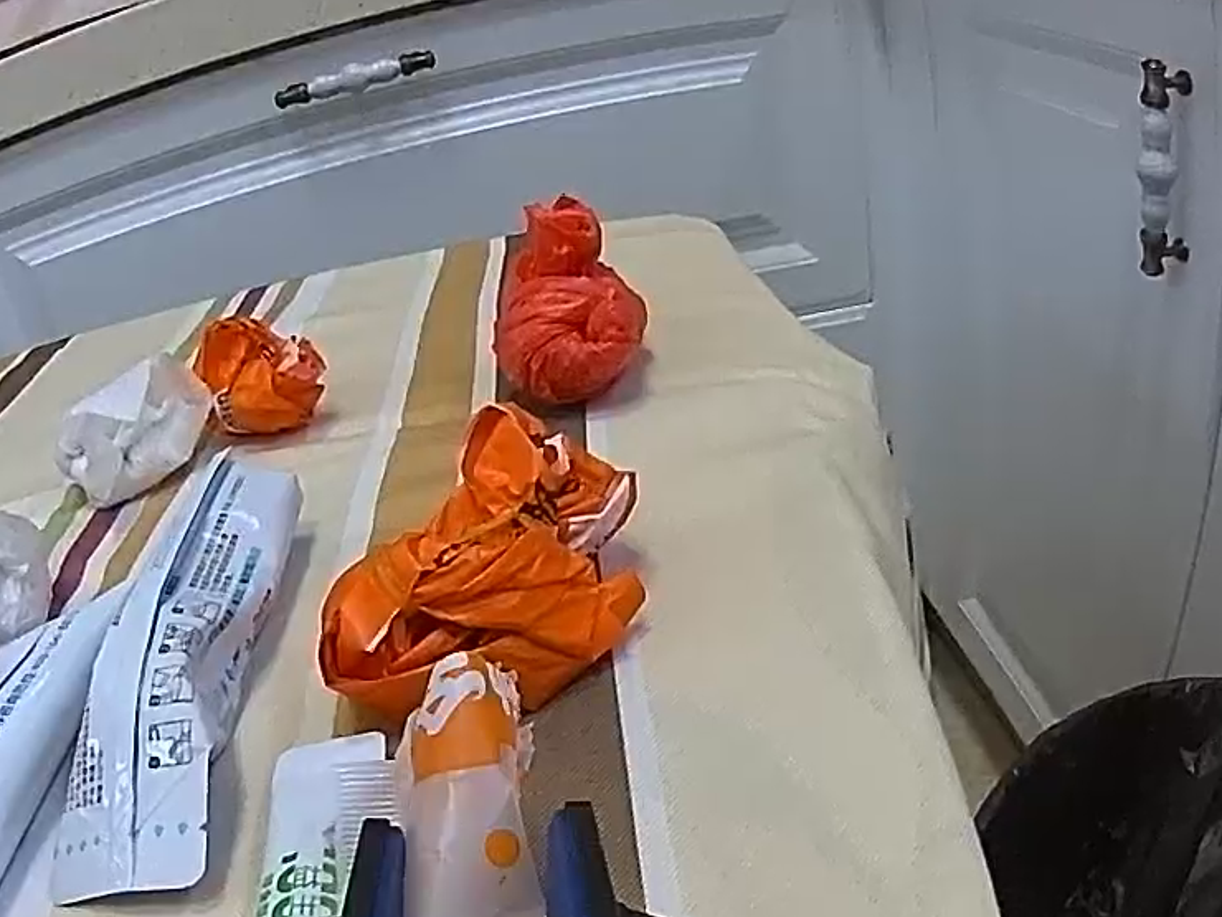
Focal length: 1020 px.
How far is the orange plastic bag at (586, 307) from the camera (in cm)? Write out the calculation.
Real span ≈ 4.6 cm
Endpoints: (504, 286), (646, 323)
Apparent span = √((646 − 504)² + (323 − 286)²) = 147 px
Distance from the camera = focal length × real span / apparent span = 1020 × 4.6 / 147 = 31.9 cm
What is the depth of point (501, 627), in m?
0.20
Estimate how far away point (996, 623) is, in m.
0.82
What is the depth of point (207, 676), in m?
0.22
